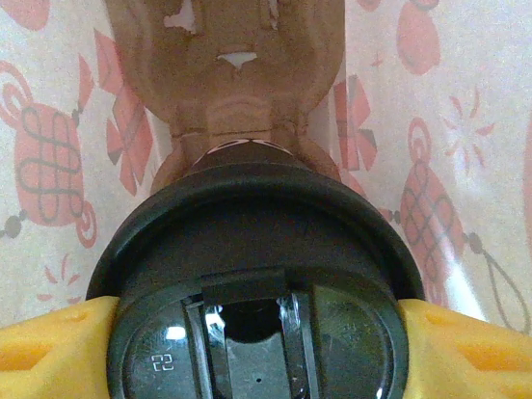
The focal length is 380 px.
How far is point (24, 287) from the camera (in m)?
0.093
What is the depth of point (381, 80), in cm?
14.3
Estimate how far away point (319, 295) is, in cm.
7.4
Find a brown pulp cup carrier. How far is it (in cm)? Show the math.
Position in the image: (201, 88)
Opposite edges: (121, 65), (339, 65)
Apparent size = 339 - 121 = 218 px
Real size ≈ 10.1 cm
Distance = focal length × real size / apparent size = 380 × 10.1 / 218 = 17.6 cm
